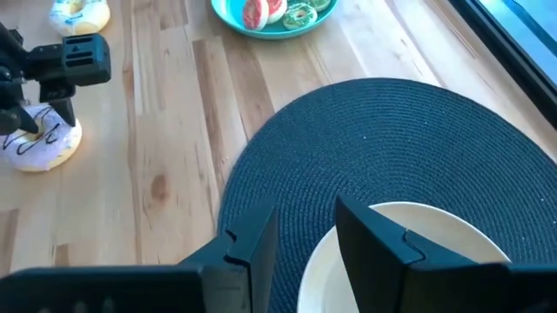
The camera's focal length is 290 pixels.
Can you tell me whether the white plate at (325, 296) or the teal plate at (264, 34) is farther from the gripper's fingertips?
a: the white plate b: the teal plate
b
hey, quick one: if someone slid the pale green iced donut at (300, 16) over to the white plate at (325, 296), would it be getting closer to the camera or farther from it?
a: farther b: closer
b
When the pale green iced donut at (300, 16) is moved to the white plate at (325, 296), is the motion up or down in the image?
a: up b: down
b
